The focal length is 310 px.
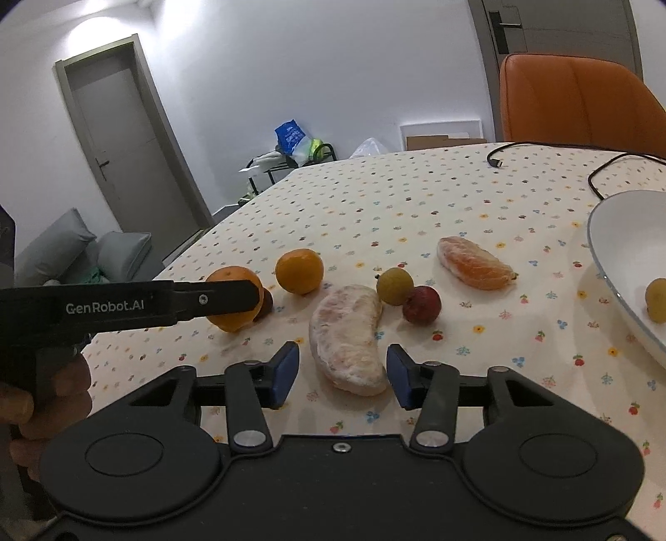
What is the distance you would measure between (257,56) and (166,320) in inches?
82.29

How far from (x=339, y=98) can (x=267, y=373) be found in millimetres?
1810

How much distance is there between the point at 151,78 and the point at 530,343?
2.869 m

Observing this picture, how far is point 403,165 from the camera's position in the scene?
422 mm

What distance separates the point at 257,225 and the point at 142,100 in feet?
8.451

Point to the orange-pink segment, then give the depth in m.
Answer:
[475,263], 0.187 m

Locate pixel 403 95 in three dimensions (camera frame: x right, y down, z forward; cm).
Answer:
(32.1, -94.2, 141.5)

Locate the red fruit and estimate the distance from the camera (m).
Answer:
(421, 305), 0.175 m

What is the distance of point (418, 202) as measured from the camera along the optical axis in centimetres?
31.3

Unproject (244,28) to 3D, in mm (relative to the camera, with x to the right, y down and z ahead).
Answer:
(-629, -1595, 1456)

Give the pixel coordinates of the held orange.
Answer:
(233, 321)

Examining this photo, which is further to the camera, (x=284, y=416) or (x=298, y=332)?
(x=298, y=332)

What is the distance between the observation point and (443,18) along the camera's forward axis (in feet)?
3.414

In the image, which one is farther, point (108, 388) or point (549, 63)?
point (549, 63)

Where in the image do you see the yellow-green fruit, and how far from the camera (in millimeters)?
(394, 285), 194 millimeters

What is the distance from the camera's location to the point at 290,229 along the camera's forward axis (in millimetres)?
351

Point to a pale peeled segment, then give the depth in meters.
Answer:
(350, 337), 0.163 meters

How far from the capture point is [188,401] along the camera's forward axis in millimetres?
69

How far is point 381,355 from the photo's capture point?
17.5cm

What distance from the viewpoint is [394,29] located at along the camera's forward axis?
118.2 centimetres

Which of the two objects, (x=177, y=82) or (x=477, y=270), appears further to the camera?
(x=177, y=82)

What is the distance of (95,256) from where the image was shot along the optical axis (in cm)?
162.8
